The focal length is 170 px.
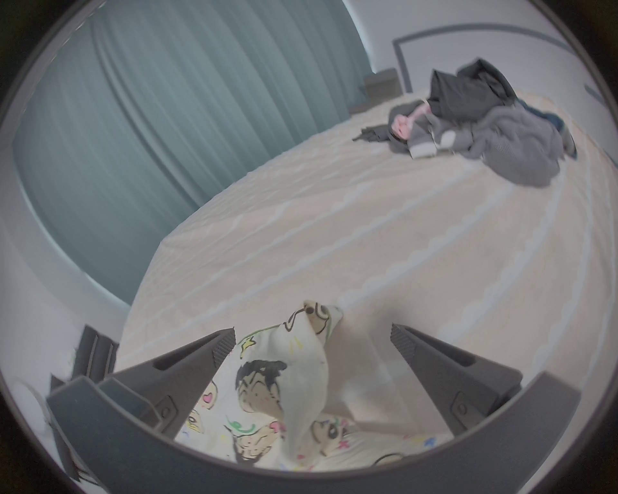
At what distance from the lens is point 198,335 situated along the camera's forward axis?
21.2 cm

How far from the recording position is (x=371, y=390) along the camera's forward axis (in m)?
0.100

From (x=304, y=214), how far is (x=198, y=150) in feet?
3.588

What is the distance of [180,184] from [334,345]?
1.330 m

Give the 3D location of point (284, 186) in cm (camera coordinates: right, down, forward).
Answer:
(-6.8, -16.8, 44.3)

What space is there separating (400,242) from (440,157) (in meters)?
0.233

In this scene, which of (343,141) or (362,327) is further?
(343,141)

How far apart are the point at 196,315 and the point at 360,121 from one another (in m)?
0.969

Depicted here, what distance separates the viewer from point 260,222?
1.149 ft

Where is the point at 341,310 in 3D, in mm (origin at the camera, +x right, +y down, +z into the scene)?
(33, 62, 157)

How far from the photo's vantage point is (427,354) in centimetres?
5.5

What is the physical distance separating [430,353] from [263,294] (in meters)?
0.197

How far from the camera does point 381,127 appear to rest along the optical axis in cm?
39.1

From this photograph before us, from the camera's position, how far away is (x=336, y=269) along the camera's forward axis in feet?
0.634

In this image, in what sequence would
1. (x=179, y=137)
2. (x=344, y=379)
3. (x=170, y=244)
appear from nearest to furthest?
(x=344, y=379) → (x=170, y=244) → (x=179, y=137)

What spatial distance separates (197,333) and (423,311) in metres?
0.300

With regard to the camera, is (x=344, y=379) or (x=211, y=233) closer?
(x=344, y=379)

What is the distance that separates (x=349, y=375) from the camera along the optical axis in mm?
115

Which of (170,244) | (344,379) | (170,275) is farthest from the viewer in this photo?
(170,244)

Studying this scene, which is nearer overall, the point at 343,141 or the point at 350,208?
the point at 350,208

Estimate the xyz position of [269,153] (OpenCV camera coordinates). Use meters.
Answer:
(-0.272, -0.662, 1.062)

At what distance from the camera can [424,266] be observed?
14.6cm

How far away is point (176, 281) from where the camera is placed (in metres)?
0.369
